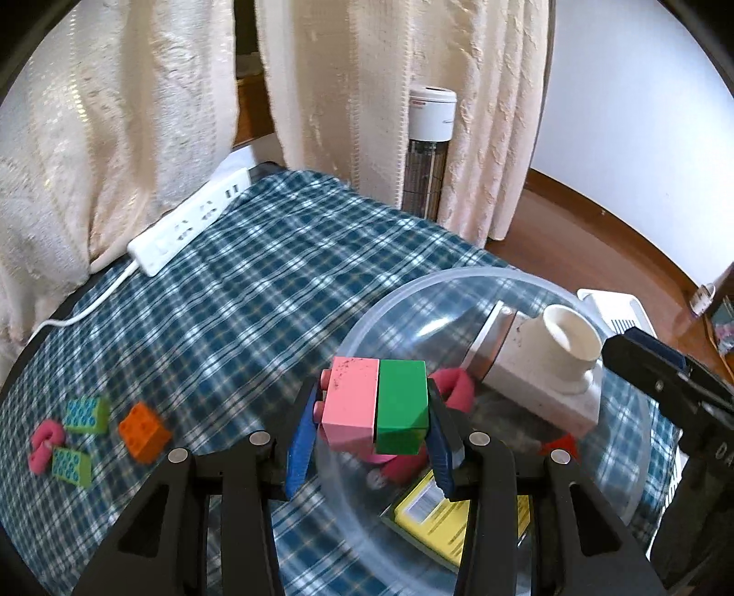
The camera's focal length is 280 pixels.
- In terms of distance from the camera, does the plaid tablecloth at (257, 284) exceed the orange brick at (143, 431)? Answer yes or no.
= Yes
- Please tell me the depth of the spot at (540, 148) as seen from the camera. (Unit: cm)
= 174.7
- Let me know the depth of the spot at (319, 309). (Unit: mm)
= 215
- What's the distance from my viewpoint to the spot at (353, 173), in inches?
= 17.7
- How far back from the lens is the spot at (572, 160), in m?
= 1.595
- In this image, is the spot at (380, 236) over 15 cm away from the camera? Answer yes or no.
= Yes
